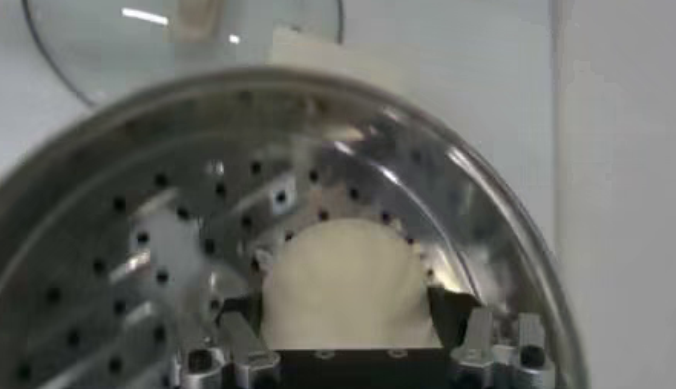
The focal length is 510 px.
Measured in 3D, the distance from point (137, 152) to the steamer near (62, 281) is 7.4 cm.
The steamer near (62, 281) lies at roughly 24.9 cm from the camera.
From the camera's viewpoint, the closer of point (666, 247) and point (390, 212) is point (390, 212).
Between point (216, 294) and point (411, 20), the one that comes first in depth is point (216, 294).
Looking at point (561, 173) and point (137, 152), what sits nearer the lens is point (137, 152).
The distance between the lens and point (584, 186) is 53.5 cm.
A string stretched from point (584, 186) to point (561, 173) would measure 3.2 cm.
